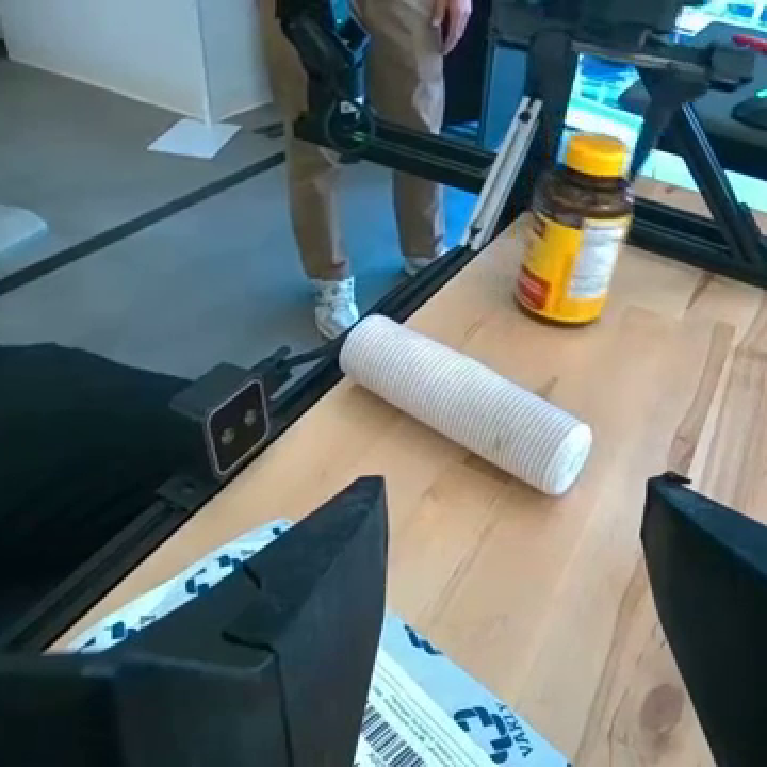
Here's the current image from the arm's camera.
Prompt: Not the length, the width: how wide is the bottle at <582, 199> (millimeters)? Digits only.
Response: 68

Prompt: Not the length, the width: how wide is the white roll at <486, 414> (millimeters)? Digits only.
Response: 45

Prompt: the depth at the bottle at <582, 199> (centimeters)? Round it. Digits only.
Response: 48

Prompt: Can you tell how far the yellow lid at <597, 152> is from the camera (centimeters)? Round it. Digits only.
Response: 47

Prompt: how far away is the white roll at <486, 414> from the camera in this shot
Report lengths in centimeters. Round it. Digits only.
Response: 40

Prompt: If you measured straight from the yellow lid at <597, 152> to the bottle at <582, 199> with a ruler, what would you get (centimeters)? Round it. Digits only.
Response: 3

